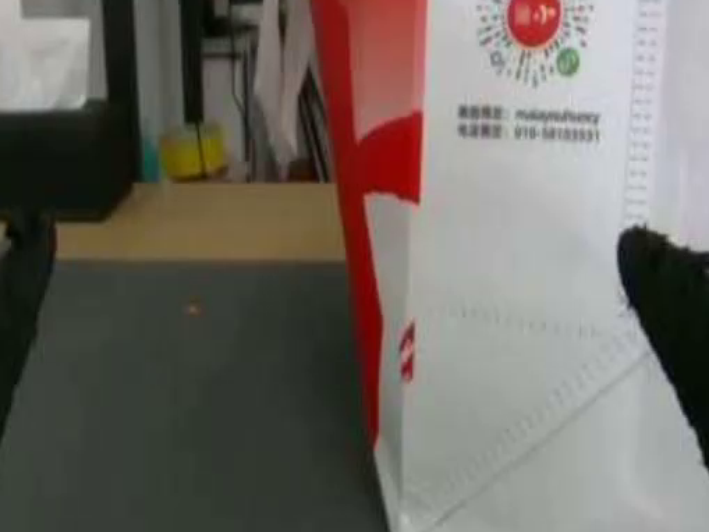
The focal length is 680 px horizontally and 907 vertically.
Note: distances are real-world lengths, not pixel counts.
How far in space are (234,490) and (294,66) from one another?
0.196 meters

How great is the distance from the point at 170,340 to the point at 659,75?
37.6cm

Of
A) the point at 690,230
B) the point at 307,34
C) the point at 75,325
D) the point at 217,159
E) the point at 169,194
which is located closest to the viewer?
the point at 690,230

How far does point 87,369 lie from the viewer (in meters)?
0.487

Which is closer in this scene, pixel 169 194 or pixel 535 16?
pixel 535 16

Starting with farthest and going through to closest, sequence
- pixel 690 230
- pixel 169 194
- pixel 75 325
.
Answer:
pixel 169 194 → pixel 75 325 → pixel 690 230

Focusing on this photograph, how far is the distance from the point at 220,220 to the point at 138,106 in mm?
346

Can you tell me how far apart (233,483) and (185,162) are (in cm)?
80.7

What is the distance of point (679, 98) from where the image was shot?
28.6 cm

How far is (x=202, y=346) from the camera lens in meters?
0.525

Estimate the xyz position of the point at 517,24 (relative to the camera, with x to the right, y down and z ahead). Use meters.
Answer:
(0.068, -0.077, 0.294)

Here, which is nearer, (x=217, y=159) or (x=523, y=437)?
(x=523, y=437)

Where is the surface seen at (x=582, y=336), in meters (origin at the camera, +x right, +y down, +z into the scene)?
(0.098, 0.023, 0.307)

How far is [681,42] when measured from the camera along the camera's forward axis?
283 millimetres

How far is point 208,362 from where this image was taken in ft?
1.642

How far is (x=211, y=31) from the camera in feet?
6.988

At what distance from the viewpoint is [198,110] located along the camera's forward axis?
5.196 feet

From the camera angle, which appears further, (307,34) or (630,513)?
(307,34)

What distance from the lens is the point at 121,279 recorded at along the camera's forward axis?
0.624 m

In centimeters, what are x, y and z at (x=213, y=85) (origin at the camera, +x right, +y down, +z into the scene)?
(-41.0, -39.2, 192.1)

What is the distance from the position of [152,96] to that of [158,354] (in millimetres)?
821

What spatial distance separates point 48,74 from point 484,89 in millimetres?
672

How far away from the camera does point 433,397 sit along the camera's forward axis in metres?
0.326
